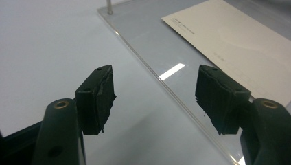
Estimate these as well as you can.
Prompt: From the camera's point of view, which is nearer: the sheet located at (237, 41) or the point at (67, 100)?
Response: The point at (67, 100) is closer.

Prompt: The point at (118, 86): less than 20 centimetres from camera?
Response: yes

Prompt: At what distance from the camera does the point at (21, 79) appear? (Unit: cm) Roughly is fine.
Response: Approximately 15 centimetres.

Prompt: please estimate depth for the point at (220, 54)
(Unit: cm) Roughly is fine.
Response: The point at (220, 54) sits about 20 centimetres away.

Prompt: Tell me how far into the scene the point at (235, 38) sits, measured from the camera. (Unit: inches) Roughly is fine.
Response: Roughly 9 inches.

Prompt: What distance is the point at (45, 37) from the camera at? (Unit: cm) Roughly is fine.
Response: Depth: 19 centimetres.

